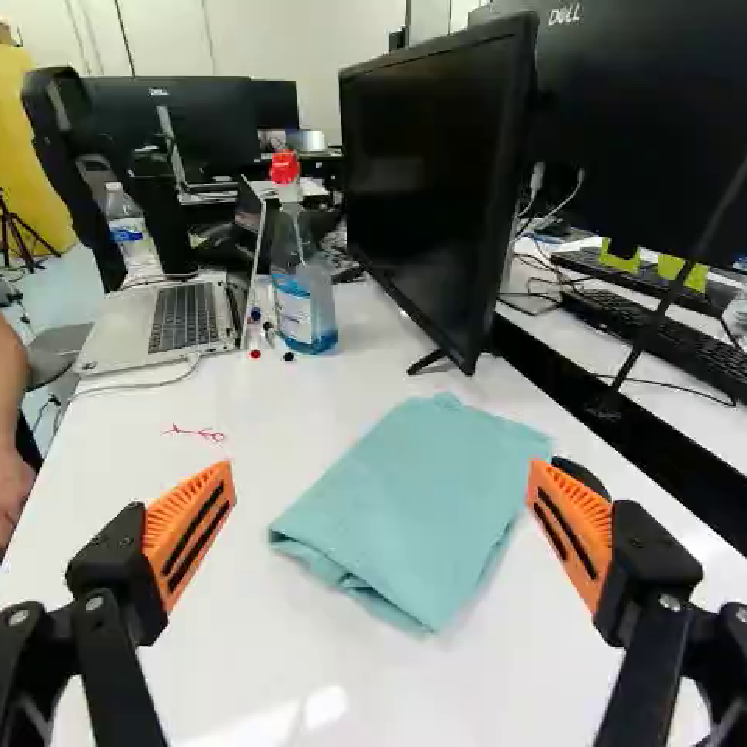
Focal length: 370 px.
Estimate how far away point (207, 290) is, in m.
0.761
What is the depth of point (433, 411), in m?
0.453
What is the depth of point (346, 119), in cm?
68.6
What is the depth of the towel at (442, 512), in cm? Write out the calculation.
Real span ≈ 17.5 cm
Opposite edges: (345, 453), (500, 548)
Span in pixels = √((500 − 345)² + (548 − 453)²) = 182 px
Depth = focal length × real span / span in pixels = 370 × 17.5 / 182 = 35.6 cm
